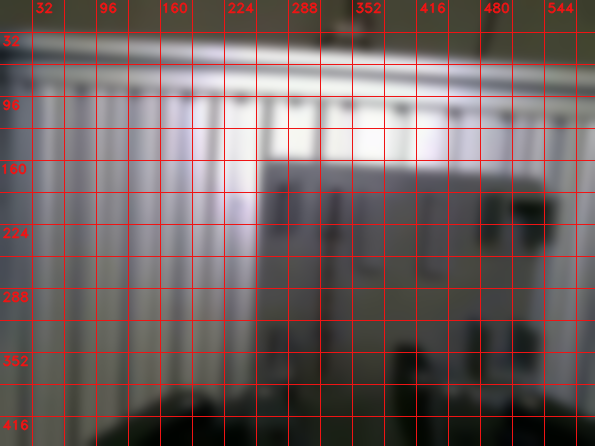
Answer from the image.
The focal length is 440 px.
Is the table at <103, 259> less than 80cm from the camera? yep
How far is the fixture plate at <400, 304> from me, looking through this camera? approximately 31.8cm
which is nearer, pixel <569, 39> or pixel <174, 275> pixel <174, 275>
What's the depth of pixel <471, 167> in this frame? approximately 31.8cm
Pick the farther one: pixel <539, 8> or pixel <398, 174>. pixel <539, 8>
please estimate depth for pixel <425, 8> approximately 105.5cm
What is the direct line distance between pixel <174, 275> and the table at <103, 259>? approximately 5.6cm
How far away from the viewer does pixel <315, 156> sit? approximately 32.4cm
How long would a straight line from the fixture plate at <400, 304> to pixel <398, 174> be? approximately 9.5cm
